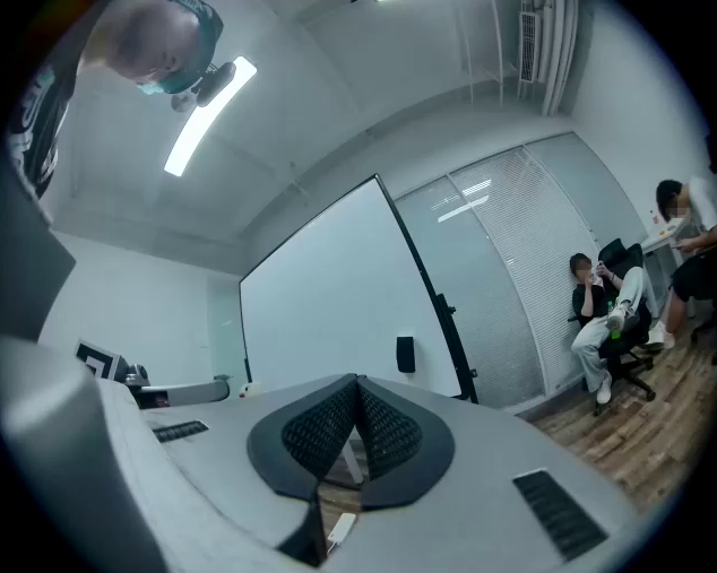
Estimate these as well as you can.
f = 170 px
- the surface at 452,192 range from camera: 1.477 meters
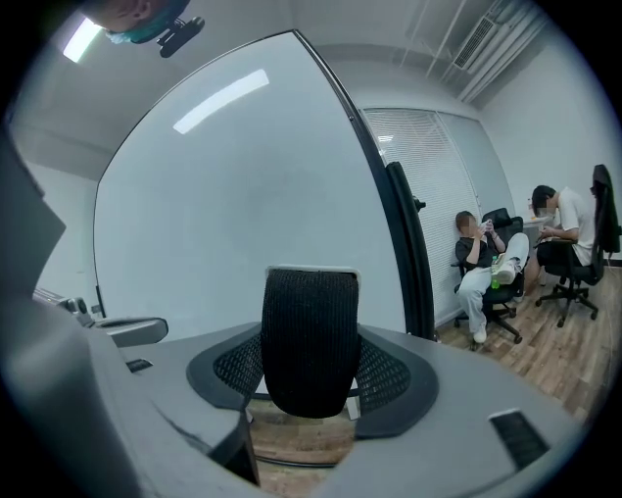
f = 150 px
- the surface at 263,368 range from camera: 0.087 meters
